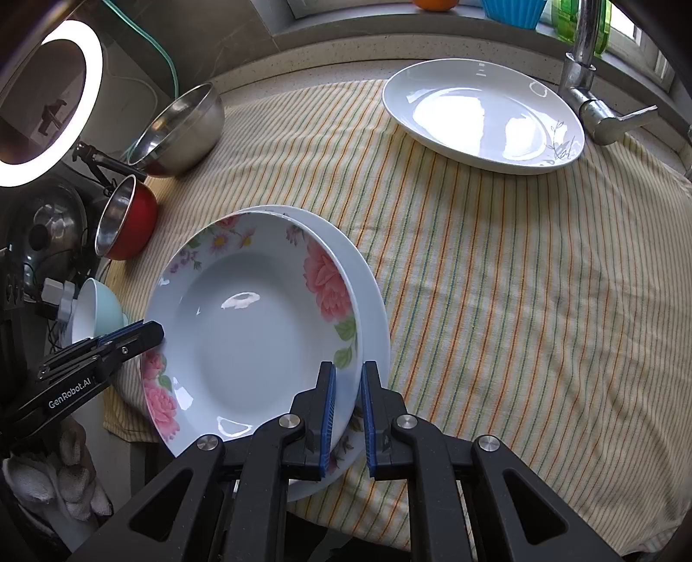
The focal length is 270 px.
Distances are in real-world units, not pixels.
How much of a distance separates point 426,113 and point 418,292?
0.555 feet

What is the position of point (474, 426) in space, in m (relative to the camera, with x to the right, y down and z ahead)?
(0.073, 0.072, 0.129)

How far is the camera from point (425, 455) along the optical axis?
0.062m

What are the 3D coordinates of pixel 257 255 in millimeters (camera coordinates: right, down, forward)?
(-60, -30, 169)

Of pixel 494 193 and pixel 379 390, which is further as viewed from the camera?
pixel 494 193

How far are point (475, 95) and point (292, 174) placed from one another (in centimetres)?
20.4

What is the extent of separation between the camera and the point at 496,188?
0.522 ft

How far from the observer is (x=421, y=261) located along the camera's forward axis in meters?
0.161

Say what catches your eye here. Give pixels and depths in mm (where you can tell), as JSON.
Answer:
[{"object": "large steel bowl", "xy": [181, 130], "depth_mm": 197}, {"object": "small leaf sketch", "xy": [561, 152]}, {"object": "red steel-lined bowl", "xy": [125, 216], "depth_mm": 204}, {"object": "plain white plate", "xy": [368, 285], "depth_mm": 137}, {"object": "chrome tap", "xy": [577, 76]}, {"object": "pale blue bowl", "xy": [97, 311]}]

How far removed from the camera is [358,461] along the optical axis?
0.458 feet

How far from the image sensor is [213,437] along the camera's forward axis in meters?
0.068

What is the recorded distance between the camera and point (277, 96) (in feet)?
0.893

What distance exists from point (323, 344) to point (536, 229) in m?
0.158

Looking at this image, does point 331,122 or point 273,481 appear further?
point 331,122

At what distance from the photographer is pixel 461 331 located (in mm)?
146

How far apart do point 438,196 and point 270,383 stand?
16.5cm

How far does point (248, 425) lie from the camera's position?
152 millimetres

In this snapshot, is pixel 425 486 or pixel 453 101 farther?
pixel 453 101
